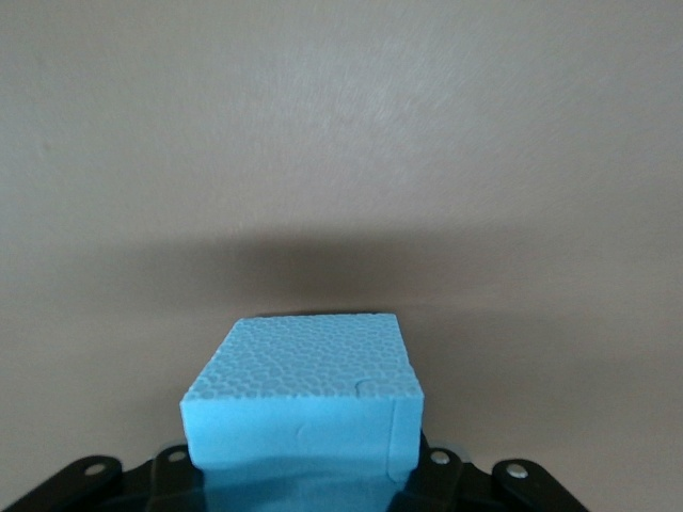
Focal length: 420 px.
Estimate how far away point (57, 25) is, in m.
0.148
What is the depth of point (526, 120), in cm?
15.6
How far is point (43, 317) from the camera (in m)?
0.173
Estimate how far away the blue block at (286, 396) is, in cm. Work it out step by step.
Physical span ~ 6.1 cm
Endpoints: (184, 397), (423, 395)
Span in pixels = sqrt((423 - 184)**2 + (397 - 395)**2) = 239 px
Distance from the camera = focal length * physical span / span in pixels = 420 * 6.1 / 239 = 10.7 cm
